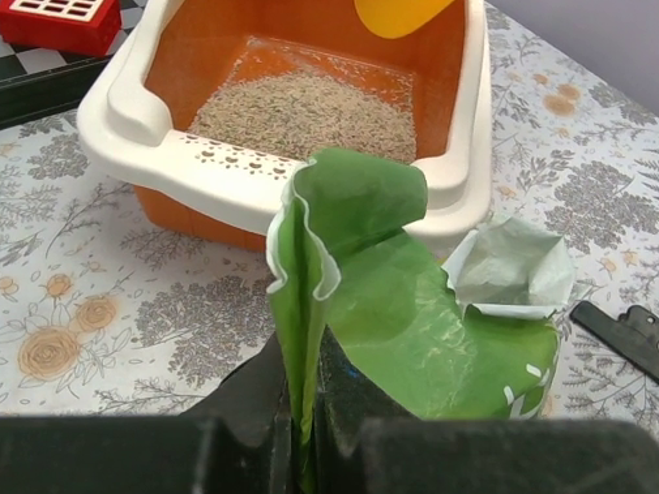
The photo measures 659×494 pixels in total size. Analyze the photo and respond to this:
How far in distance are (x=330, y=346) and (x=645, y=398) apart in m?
0.39

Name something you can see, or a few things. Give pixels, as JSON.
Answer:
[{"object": "green bag", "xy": [427, 329]}]

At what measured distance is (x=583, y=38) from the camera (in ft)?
2.44

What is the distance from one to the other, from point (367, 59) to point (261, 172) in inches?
13.61

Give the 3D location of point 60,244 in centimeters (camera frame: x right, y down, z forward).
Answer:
(-21.5, -0.2, 40.1)

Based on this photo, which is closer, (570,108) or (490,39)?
(570,108)

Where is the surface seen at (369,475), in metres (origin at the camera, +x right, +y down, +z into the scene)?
(0.003, 0.015, 0.034)

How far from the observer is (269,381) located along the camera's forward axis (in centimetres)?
9.3

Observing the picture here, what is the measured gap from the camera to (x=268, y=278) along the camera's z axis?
0.41 metres

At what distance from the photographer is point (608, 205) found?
0.54 metres

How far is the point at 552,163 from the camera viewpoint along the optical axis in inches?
22.38

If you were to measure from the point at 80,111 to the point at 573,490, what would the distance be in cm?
37.0

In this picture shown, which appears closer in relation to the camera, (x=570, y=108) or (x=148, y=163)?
(x=148, y=163)

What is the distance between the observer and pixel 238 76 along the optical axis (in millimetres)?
561

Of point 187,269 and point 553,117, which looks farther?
point 553,117

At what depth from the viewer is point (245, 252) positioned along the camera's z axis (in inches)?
16.79

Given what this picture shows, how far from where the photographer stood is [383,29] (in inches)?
15.41

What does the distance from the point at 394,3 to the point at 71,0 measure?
1.061 ft
